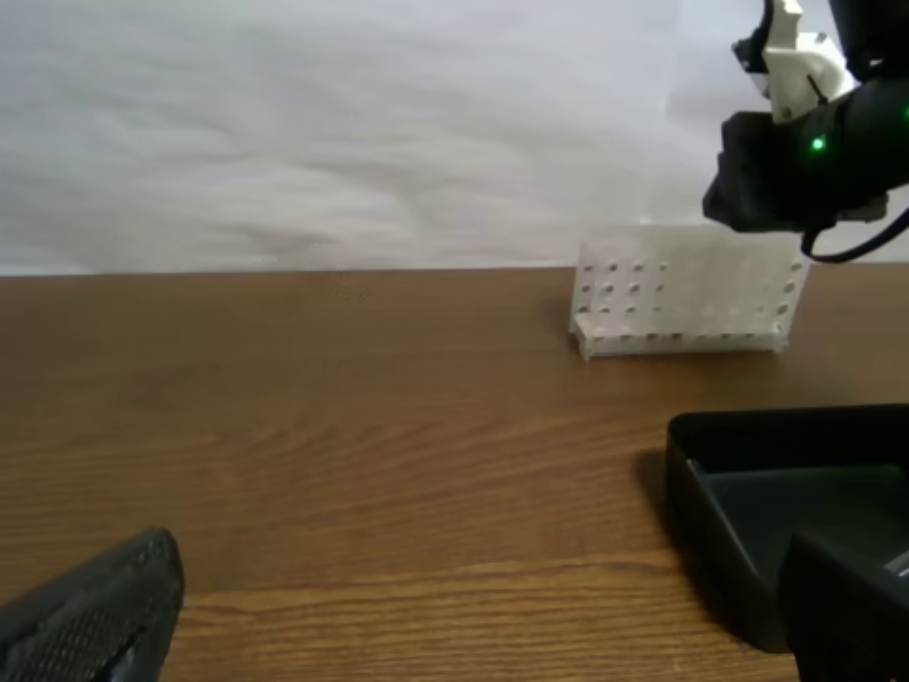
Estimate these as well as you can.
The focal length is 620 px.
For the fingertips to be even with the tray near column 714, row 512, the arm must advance 17cm.
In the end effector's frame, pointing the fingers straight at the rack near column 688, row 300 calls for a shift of 14cm to the right and 11cm down.
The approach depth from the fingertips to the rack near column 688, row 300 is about 39cm.
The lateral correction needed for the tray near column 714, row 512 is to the right.
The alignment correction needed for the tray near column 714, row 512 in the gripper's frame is 11cm to the right and 14cm down.
